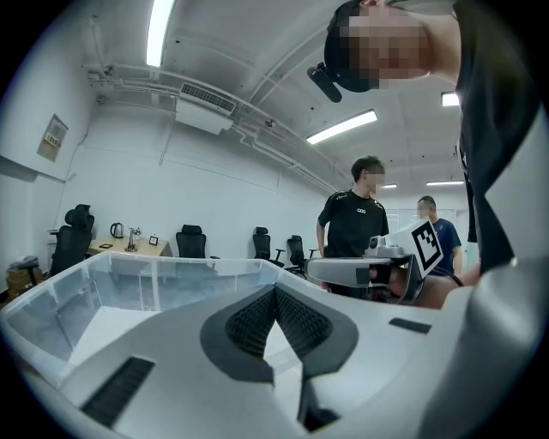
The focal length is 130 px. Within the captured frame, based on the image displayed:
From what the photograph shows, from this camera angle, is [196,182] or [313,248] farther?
[313,248]

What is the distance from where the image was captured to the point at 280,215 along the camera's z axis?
3.389 m

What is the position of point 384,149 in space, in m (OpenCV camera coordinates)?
(3.159, -2.026, 2.792)

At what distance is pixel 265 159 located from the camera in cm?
307.9

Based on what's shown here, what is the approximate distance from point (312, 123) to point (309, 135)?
1.377ft

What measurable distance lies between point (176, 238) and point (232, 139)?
7.621ft

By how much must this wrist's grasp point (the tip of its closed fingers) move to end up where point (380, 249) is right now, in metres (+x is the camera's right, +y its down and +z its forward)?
(0.153, -0.008, 0.053)

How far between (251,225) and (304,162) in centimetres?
236.7

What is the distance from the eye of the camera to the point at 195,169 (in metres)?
2.117

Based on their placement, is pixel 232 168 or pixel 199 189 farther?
pixel 232 168

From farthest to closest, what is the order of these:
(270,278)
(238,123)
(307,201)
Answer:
(307,201) > (238,123) > (270,278)

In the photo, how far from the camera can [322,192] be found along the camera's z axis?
4661mm

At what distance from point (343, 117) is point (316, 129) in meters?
0.705

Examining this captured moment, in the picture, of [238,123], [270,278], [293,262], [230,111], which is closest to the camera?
[270,278]

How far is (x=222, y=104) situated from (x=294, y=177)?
2.656 m

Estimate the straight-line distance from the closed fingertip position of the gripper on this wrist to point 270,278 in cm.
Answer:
43.2

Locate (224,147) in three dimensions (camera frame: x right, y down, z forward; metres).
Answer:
(-1.077, -1.529, 2.440)

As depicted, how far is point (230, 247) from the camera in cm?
256.4

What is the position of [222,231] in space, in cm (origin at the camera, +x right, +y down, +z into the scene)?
(-104.6, 22.8, 246.9)

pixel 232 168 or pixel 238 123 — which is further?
pixel 232 168

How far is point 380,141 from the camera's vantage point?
2.543 metres

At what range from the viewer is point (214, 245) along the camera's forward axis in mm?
2369

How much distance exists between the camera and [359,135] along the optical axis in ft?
8.430

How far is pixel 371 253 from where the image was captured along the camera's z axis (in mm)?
182

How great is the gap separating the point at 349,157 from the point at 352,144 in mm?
659

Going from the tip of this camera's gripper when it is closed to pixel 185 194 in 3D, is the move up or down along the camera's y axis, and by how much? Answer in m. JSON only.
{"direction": "up", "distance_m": 0.513}

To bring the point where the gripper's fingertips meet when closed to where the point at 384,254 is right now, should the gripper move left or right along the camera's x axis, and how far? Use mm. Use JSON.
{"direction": "right", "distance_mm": 149}
